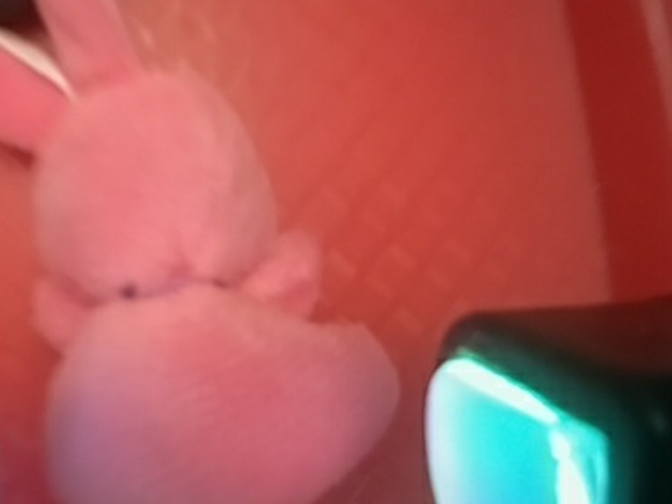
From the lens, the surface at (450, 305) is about 13.7 cm away.
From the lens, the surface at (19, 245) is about 10.9 cm away.
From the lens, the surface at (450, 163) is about 13.7 cm away.
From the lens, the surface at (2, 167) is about 10.7 cm away.
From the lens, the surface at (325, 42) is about 12.8 cm away.
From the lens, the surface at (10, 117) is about 9.8 cm away.
